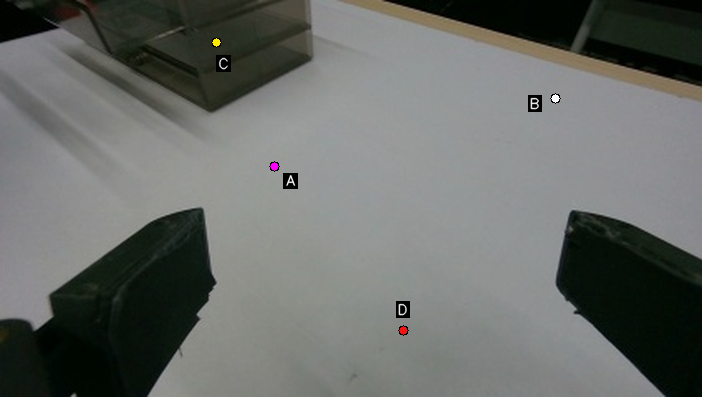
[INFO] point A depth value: 10.3 inches
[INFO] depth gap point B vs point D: 6.1 inches
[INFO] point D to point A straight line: 5.8 inches
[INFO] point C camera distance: 11.1 inches
